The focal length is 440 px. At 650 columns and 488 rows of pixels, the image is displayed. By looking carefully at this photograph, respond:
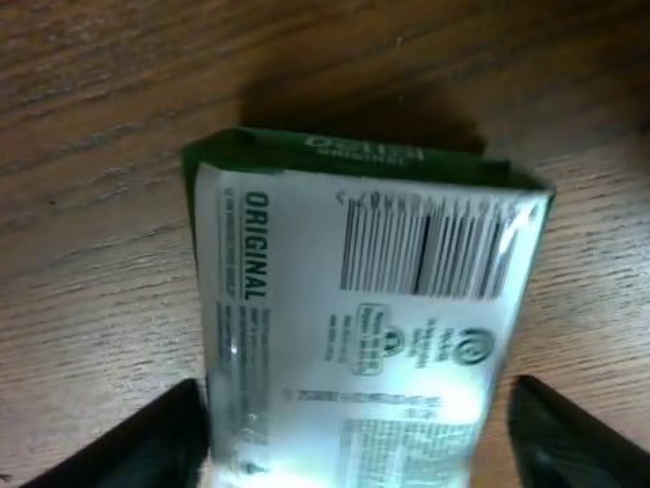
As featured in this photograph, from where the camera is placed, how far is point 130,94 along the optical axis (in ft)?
0.288

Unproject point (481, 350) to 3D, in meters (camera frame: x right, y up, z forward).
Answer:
(0.026, -0.017, 0.070)

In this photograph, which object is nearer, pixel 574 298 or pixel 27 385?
pixel 574 298

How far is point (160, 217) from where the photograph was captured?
99 mm

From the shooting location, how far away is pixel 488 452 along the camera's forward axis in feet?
0.399

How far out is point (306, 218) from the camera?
0.062 metres

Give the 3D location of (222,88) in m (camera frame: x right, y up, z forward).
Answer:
(-0.019, 0.029, 0.085)

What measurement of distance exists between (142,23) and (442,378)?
0.270 feet

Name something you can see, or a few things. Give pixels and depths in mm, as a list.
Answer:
- green-and-white packet [362,312]: 68 mm

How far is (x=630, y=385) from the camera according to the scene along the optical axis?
0.355 ft

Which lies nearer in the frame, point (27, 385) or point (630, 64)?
point (630, 64)

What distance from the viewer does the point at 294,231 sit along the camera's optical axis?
0.207 feet

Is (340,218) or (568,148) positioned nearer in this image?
(340,218)

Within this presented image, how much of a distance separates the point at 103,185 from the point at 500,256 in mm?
81

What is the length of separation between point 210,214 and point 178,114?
0.035m

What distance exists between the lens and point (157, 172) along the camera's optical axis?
94 mm

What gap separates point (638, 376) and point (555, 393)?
0.049 metres

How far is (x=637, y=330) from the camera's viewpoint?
0.101m
